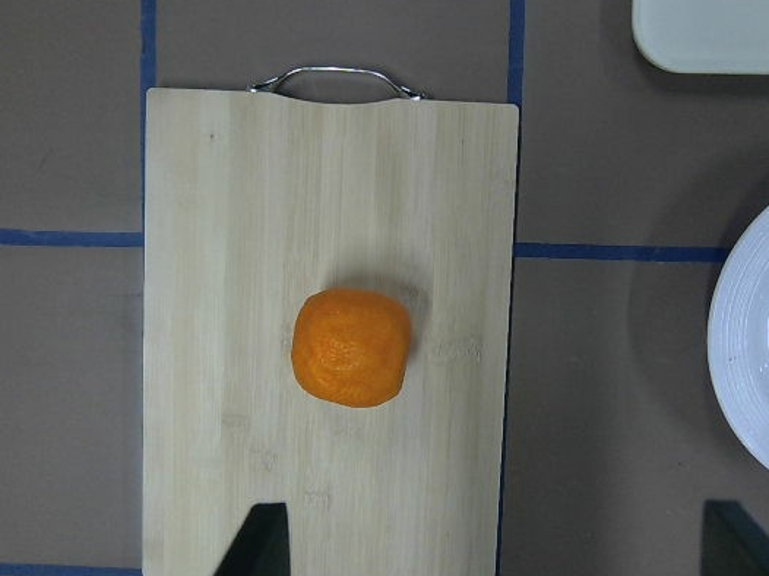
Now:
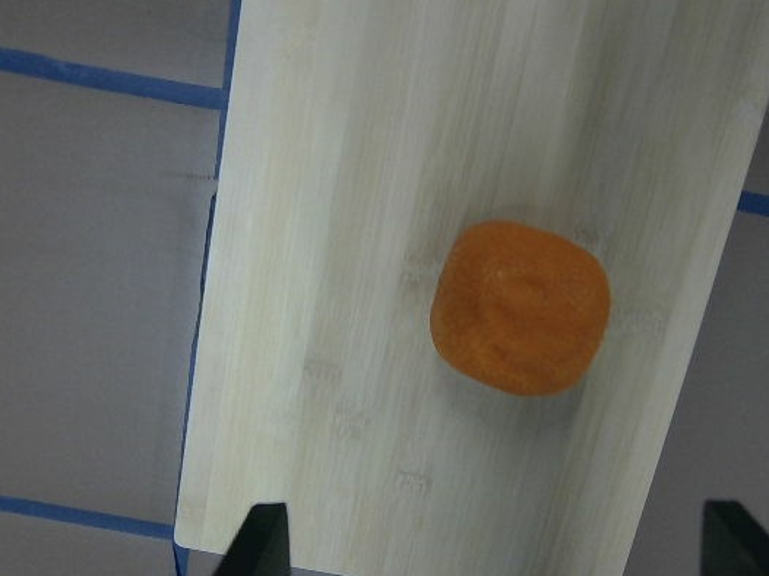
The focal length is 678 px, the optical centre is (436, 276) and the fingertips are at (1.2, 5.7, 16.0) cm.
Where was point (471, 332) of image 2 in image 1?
[310, 364]
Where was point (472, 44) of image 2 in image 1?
[303, 174]
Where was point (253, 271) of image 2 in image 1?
[176, 356]
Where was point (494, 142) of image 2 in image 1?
[330, 237]
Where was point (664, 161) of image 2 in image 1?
[452, 231]
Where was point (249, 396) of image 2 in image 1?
[184, 451]
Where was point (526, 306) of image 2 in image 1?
[342, 340]
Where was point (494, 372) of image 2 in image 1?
[331, 389]
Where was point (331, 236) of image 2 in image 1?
[227, 321]
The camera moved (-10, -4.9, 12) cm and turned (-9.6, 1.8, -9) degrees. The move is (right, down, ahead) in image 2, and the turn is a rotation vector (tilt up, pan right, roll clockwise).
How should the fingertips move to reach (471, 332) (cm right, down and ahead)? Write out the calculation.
Match in image 1: (310, 364)
Lens distortion: small
With the camera's turn undone = (310, 364) rotated by (9.6, -1.8, 9) degrees = (285, 228)
Disparity in x = 285 - 471 = -186 px
Pixels from centre = 285 - 436 = -151 px
Depth = (focal length × move right - pixels from centre × move ahead) / disparity = (678 × (-10) - (-151) × 12) / (-186) = (-6780 - (-1812)) / (-186) = -4968 / (-186) = 26.7 cm
Right of the camera = (x - centre x) × depth / focal length = (471 - 436) × 26.7 / 678 = 1.4 cm
Down from the camera = (y - centre y) × depth / focal length = (332 - 276) × 26.7 / 678 = 2.2 cm
Offset = (right, down, depth) - fingertips = (1.4, 2.2, 26.7) - (1.2, 5.7, 16.0) = (0.2, -3.5, 10.7) cm
Would the fingertips close on that exact spot? no
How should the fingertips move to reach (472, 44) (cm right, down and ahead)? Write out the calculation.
Match in image 1: (303, 174)
Lens distortion: small
With the camera's turn undone = (303, 174) rotated by (9.6, -1.8, 9) degrees = (302, 30)
Disparity in x = 302 - 472 = -170 px
Pixels from centre = 302 - 436 = -134 px
Depth = (focal length × move right - pixels from centre × move ahead) / disparity = (678 × (-10) - (-134) × 12) / (-170) = (-6780 - (-1608)) / (-170) = -5172 / (-170) = 30.4 cm
Right of the camera = (x - centre x) × depth / focal length = (472 - 436) × 30.4 / 678 = 1.6 cm
Down from the camera = (y - centre y) × depth / focal length = (44 - 276) × 30.4 / 678 = -10.4 cm
Offset = (right, down, depth) - fingertips = (1.6, -10.4, 30.4) - (1.2, 5.7, 16.0) = (0.4, -16.1, 14.4) cm
Would the fingertips close on that exact spot? no
